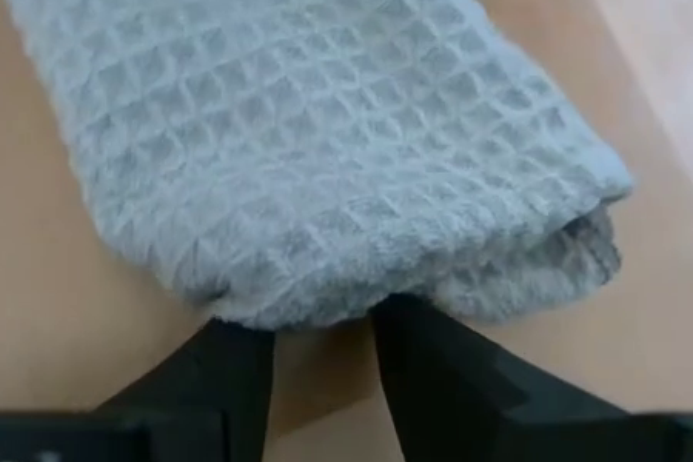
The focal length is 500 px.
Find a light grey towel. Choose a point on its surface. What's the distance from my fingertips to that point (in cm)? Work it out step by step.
Where the fingertips would meet: at (326, 310), depth ≈ 10.9 cm
Light grey towel: at (336, 156), depth ≈ 9.9 cm
Forward = object depth - fingertip depth = 9.9 - 10.9 = -1.0 cm
Right of the fingertips ≈ 0.1 cm
Down from the fingertips ≈ -3.2 cm
Total distance = √(forward² + right² + down²) = √((-1.0)² + 0.1² + (-3.2)²) = 3.4 cm
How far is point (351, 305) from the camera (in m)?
0.091
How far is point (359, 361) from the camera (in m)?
0.113
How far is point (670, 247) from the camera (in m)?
0.138
